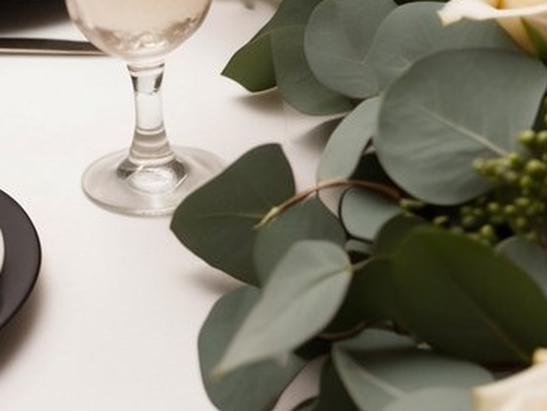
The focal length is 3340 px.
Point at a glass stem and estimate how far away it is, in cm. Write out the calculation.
Pixel: (149, 117)
Edges: (146, 65), (150, 165)
Apparent size = √((150 − 146)² + (165 − 65)²) = 100 px
Physical size ≈ 4.9 cm
Depth = focal length × physical size / apparent size = 3340 × 4.9 / 100 = 163.7 cm
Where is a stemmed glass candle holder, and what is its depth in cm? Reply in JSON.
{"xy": [140, 6], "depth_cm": 156.2}
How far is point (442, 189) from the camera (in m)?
1.442
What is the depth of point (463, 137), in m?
1.453
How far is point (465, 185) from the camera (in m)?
1.445
